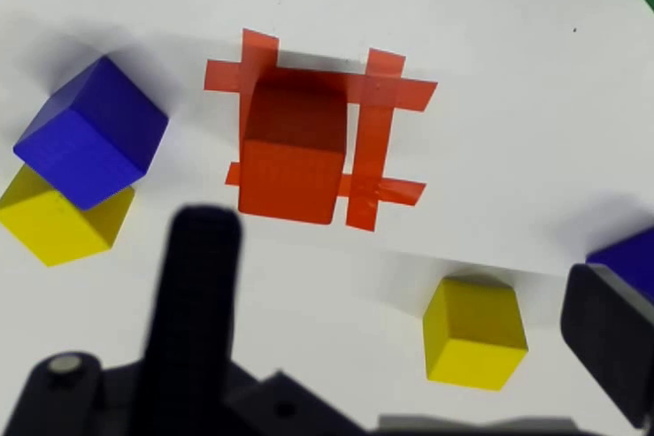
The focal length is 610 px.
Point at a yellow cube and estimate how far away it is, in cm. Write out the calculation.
Location: (474, 332)
Edges: (474, 278), (474, 387)
Size in pixels = 387 - 278 = 109 px
Physical size ≈ 7.1 cm
Distance from the camera = focal length · physical size / size in pixels = 610 · 7.1 / 109 = 39.7 cm
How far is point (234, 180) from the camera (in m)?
0.368
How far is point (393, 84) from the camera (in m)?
0.311
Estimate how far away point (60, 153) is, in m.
0.301
